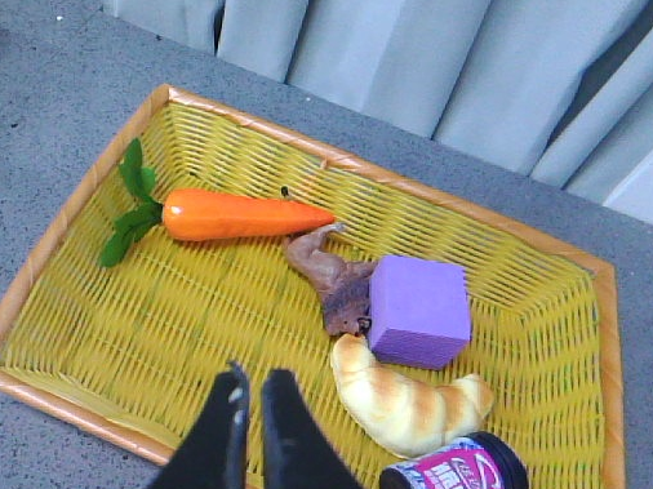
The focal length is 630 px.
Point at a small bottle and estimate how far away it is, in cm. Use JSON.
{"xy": [469, 480], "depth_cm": 38.2}
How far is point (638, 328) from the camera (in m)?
0.56
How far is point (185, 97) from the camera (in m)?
0.52
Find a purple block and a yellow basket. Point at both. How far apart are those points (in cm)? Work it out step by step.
Purple block: at (420, 312), depth ~ 43.8 cm
Yellow basket: at (119, 349), depth ~ 43.7 cm
Offset in the image plane ~ 20.9 cm
Depth offset = 43.8 - 43.7 = 0.1 cm
Total distance = sqrt(offset in the image plane**2 + depth offset**2) = sqrt(20.9**2 + 0.1**2) = 20.9 cm
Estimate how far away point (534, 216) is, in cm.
61.5
